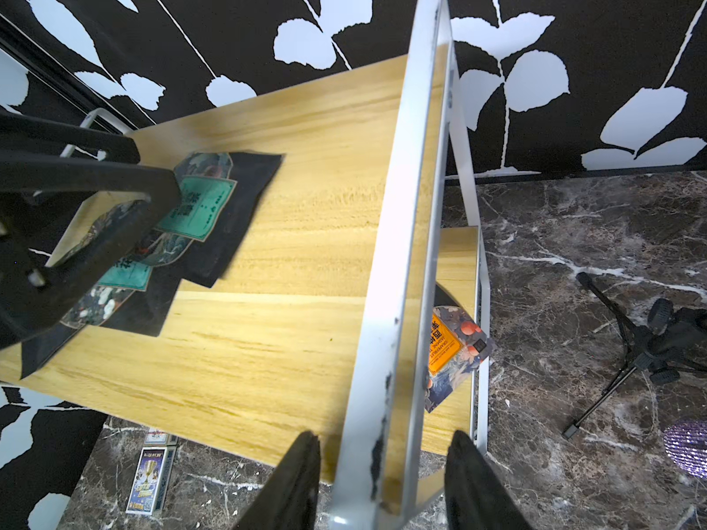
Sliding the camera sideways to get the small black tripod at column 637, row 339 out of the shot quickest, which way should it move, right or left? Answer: left
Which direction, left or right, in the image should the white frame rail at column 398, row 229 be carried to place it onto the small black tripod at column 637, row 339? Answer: right
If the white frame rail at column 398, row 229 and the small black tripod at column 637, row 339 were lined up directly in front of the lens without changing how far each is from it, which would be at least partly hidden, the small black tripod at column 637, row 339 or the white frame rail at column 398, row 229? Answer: the small black tripod
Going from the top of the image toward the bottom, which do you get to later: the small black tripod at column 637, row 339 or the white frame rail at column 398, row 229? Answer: the small black tripod
